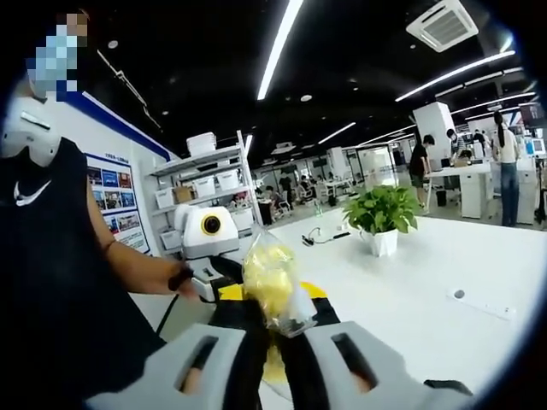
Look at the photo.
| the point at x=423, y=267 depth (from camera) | 0.5 meters |
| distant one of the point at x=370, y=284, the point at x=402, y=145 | the point at x=402, y=145 |
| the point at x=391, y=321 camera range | 0.3 meters |
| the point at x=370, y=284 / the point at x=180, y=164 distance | 2.5 meters |
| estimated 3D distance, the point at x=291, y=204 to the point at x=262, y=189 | 1.1 meters |
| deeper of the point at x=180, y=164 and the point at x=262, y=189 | the point at x=262, y=189 |
